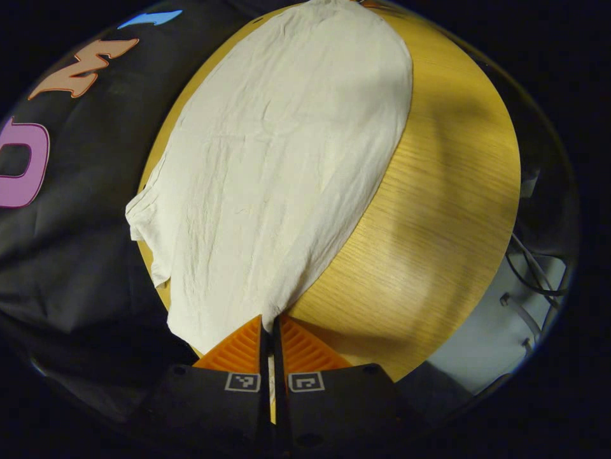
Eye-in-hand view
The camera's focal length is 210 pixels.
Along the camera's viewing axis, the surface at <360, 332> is 4.0 inches out.
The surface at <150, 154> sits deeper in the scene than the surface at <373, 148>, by 13.2 inches.
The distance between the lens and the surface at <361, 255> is 4.2 inches.
